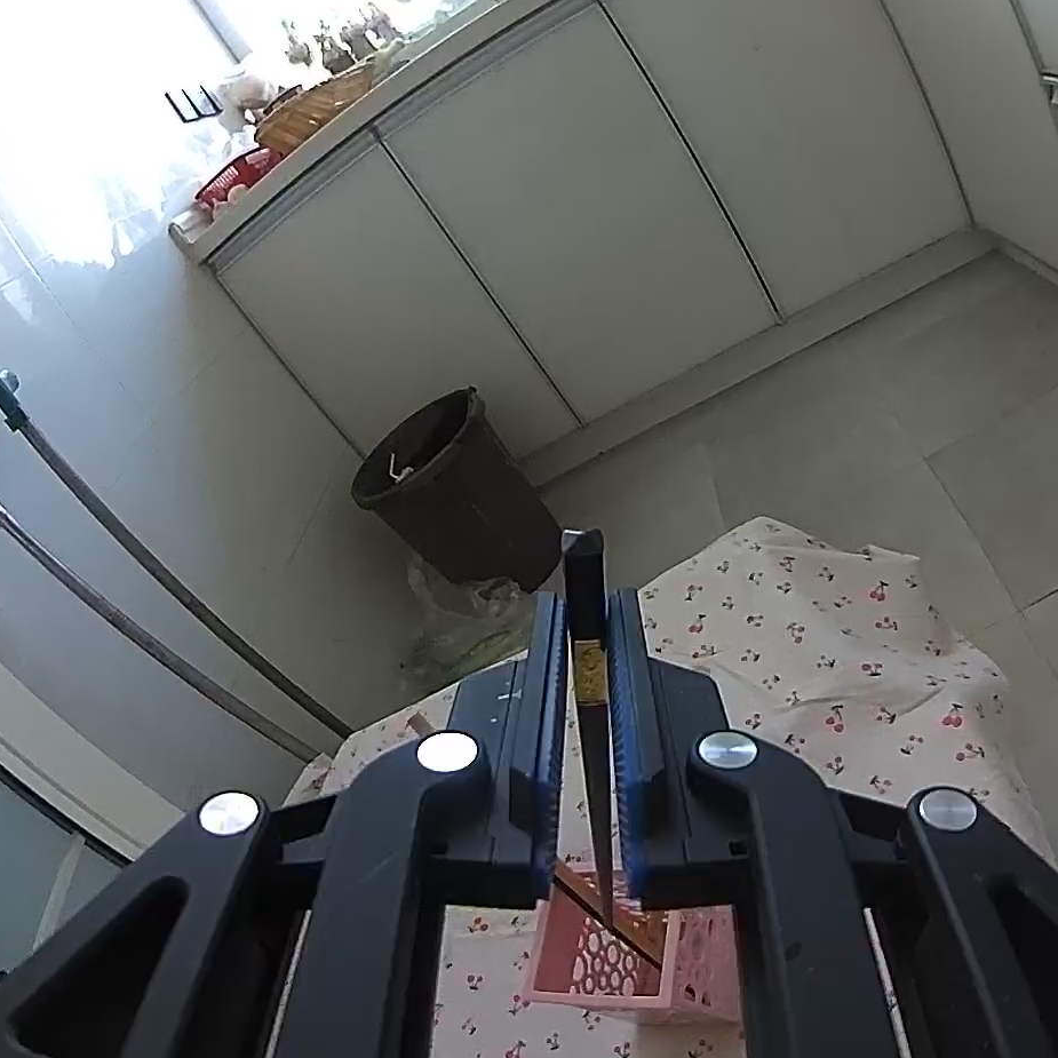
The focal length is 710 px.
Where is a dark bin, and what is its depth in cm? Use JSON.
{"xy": [438, 478], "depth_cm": 99.3}
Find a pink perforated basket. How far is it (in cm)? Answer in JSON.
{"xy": [578, 964], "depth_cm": 27.9}
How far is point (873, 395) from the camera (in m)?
1.036
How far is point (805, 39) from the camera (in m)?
0.918
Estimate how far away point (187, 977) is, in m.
0.040
